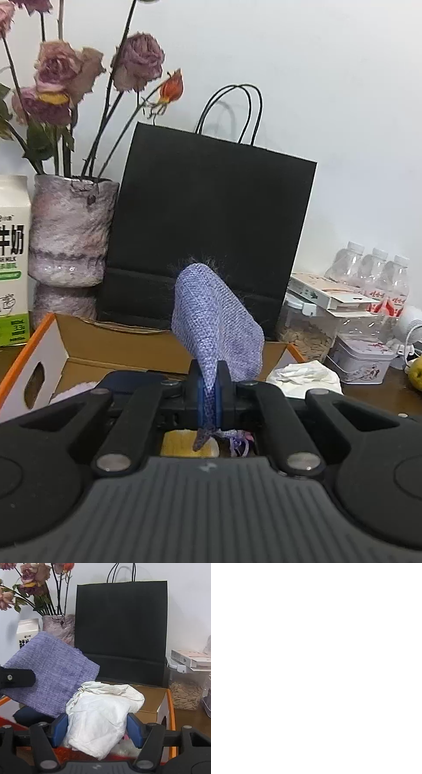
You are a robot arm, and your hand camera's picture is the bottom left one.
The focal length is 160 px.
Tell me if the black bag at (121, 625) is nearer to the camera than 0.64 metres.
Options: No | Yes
Yes
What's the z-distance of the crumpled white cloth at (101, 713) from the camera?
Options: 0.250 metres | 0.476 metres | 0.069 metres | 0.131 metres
0.131 metres
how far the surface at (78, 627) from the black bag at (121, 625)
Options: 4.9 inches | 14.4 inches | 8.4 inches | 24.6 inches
4.9 inches
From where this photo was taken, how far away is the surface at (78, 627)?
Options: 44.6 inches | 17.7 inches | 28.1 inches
17.7 inches
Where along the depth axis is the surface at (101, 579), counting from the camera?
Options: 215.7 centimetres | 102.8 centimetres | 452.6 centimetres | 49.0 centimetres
49.0 centimetres
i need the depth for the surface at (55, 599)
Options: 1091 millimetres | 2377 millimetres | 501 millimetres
501 millimetres
